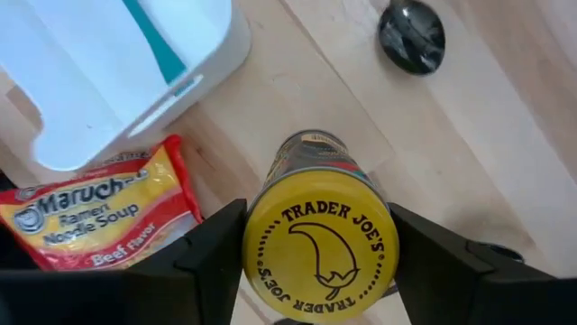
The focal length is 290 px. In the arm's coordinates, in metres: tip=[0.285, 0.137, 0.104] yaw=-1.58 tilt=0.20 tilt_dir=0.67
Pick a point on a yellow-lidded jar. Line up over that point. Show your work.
Yellow-lidded jar: pixel (317, 246)
Where the gripper would land: (316, 212)
Gap right in the picture ≈ 0.001 m
Gap up in the picture ≈ 0.000 m
Picture right, in the arm's axes = (cos(yaw), sin(yaw)) = (cos(-1.58), sin(-1.58)) = (-0.009, -1.000)
Picture up, in the arm's axes = (-sin(yaw), cos(yaw)) = (1.000, -0.009)
Move = gap right × picture right + gap up × picture up = 0.001 × (-0.009, -1.000) + 0.000 × (1.000, -0.009) = (0.000, -0.001) m
Goal = tip + move = (0.285, 0.137) + (0.000, -0.001) = (0.285, 0.136) m
Length of the move = √(0.000² + (-0.001)²) = 0.001 m
Already lined up (within 0.02 m)? 0.001 < 0.02, so yes
